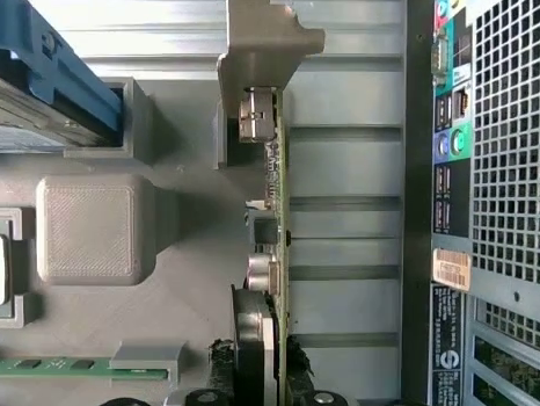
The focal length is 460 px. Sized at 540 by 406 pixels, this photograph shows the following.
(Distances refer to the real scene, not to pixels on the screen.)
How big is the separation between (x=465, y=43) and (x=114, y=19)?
18.5 centimetres

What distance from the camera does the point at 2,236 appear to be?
0.755 feet

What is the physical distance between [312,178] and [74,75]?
14.8 cm

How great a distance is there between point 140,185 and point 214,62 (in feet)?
0.540

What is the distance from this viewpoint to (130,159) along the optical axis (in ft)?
0.715

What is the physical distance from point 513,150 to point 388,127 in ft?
0.297

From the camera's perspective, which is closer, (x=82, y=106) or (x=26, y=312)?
(x=82, y=106)

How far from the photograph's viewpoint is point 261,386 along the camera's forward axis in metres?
0.127

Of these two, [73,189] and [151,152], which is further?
[151,152]

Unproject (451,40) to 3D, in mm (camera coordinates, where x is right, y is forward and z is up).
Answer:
(89, 235, 80)

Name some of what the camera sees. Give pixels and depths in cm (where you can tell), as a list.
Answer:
- grey holder tray (99, 326): 24.7 cm
- gpu (274, 209)

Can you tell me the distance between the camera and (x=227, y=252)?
0.256m

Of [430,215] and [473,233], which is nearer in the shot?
[473,233]

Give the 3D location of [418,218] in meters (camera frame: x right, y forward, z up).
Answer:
(0.080, 0.253, -0.009)

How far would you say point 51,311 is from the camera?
24.4 centimetres

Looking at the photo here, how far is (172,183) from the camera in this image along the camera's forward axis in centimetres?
25.3

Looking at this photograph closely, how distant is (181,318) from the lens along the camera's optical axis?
25.2cm

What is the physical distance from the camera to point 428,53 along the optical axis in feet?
0.829
